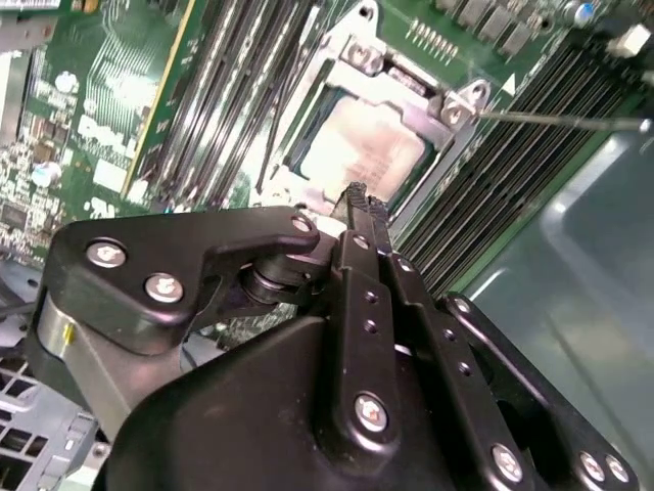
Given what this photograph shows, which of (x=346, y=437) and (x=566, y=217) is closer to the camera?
(x=346, y=437)

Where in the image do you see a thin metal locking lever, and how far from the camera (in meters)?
(562, 120), 0.171 meters

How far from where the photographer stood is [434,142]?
0.564 feet

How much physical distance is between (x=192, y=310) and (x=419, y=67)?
0.448 feet

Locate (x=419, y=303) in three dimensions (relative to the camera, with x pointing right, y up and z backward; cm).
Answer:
(2.4, -1.5, -10.3)

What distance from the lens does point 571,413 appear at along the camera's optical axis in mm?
91

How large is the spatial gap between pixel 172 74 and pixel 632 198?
180 millimetres

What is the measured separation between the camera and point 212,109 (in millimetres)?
168

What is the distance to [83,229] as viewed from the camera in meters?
0.072

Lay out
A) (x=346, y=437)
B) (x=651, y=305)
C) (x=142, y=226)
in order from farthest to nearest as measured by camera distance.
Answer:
1. (x=651, y=305)
2. (x=142, y=226)
3. (x=346, y=437)

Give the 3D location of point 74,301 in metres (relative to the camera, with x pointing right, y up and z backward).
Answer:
(-0.042, -0.010, -0.067)

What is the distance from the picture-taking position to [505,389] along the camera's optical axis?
101 mm

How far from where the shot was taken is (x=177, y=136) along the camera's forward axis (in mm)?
173

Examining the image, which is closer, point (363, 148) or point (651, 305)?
point (651, 305)

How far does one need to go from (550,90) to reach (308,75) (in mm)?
99

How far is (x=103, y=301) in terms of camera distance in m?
0.065

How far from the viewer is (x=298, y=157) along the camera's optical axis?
0.178 m

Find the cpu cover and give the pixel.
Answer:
(409, 91)
